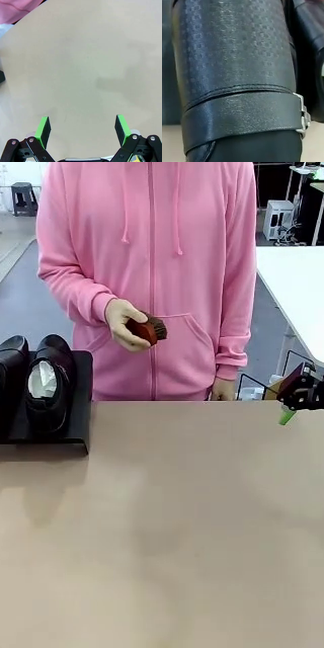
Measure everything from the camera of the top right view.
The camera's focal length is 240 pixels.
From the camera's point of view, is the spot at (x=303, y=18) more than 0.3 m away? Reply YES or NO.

YES

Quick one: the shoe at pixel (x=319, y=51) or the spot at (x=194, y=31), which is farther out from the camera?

shoe at pixel (x=319, y=51)

